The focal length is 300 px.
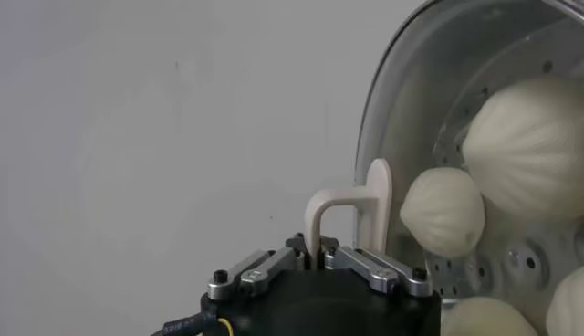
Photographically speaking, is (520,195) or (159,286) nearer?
(520,195)

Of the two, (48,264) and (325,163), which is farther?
(48,264)

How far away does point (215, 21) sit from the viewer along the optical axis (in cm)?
41.3

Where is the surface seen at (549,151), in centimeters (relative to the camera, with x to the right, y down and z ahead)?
(12.1, -0.9, 14.1)

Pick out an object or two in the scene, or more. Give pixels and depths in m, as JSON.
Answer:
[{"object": "baozi", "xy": [525, 147], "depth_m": 0.147}]

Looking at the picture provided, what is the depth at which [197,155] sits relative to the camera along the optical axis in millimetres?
450

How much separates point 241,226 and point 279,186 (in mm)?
89

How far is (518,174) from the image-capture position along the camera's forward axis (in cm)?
15.3

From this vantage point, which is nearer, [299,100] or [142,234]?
[299,100]

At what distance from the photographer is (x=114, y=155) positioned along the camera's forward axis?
451 millimetres

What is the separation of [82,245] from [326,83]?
0.463 m

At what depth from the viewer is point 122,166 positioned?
0.455 m

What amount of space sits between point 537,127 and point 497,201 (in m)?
0.049

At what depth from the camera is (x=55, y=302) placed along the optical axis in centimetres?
50.1

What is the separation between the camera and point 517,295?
7.82 inches

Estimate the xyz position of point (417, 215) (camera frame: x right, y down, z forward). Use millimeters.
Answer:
(103, 38, 250)

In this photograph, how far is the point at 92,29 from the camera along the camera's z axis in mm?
416

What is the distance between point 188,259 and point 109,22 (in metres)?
0.368
